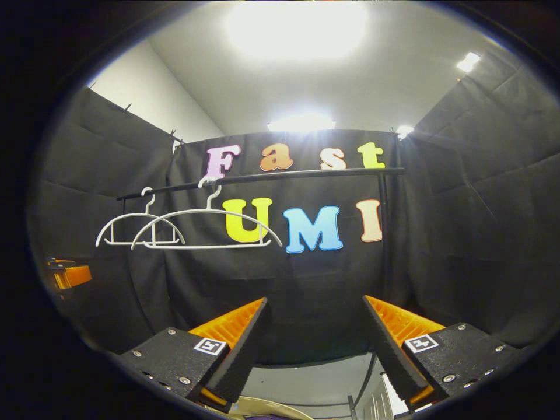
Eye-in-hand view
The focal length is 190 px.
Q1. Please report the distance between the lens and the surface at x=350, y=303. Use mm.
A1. It's about 926mm away.

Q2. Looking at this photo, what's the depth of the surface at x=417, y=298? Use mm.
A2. Close to 677mm.

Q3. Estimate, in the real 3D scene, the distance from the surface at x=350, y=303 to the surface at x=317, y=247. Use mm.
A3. Looks like 443mm.

